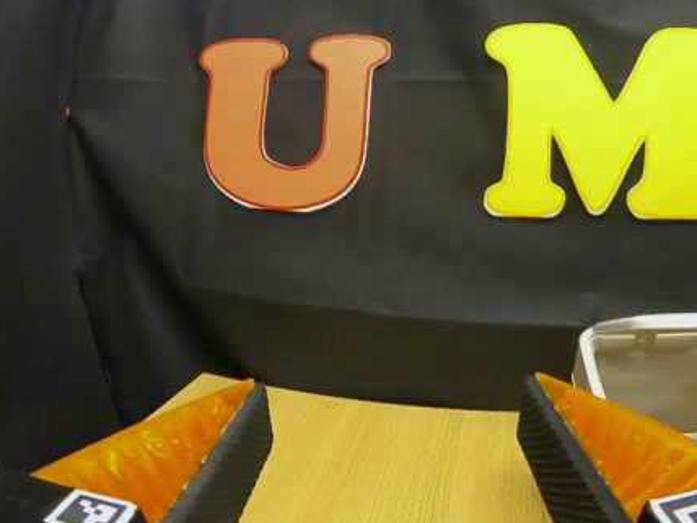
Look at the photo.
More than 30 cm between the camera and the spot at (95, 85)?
yes
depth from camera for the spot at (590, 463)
9.7 cm
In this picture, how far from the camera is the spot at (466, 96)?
49.9 cm
